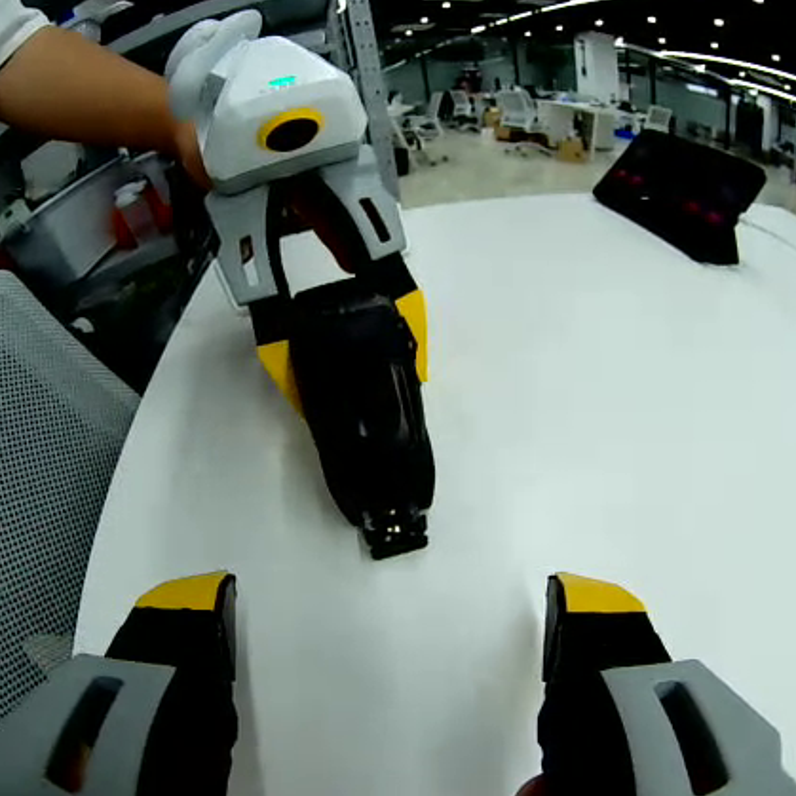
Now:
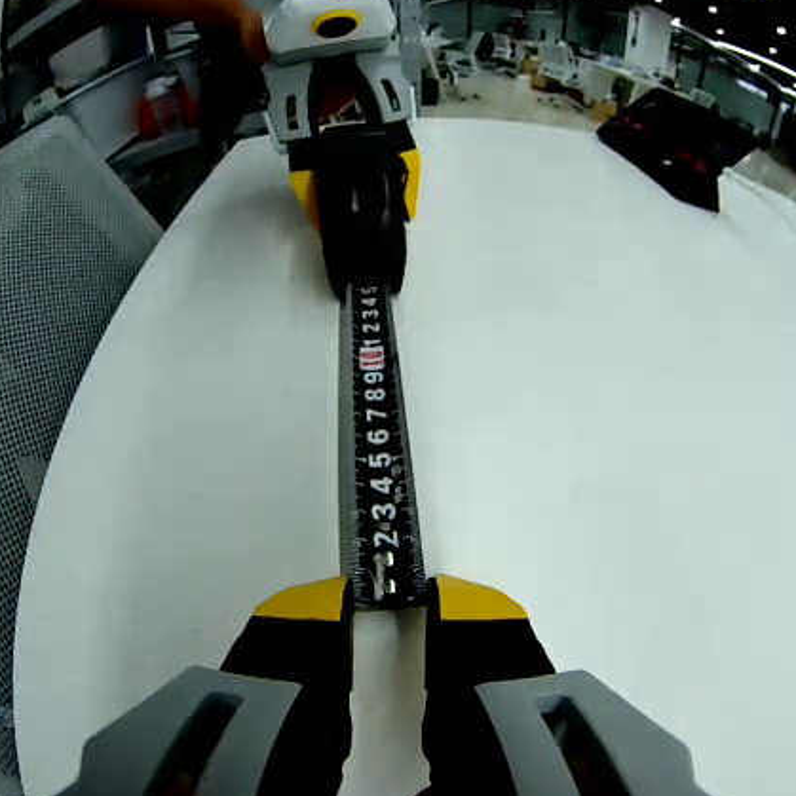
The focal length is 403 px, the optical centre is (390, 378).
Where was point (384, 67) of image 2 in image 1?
[361, 181]
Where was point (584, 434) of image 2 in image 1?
hidden
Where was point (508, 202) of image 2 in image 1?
[527, 320]
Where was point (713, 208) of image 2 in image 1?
[732, 261]
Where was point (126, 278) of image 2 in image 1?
[104, 461]
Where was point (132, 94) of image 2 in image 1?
[102, 202]
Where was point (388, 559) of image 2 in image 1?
out of view
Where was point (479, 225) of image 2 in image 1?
[503, 364]
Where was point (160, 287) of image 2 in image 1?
[139, 490]
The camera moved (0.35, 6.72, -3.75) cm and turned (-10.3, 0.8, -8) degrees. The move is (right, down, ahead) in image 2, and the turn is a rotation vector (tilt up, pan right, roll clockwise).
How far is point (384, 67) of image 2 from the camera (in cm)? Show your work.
Match in image 1: (361, 181)
Lens distortion: too large to triangulate
Estimated depth ~ 20.4 cm
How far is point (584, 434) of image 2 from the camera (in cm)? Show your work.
Match in image 1: hidden, so can't triangulate
Estimated depth ~ 16.0 cm
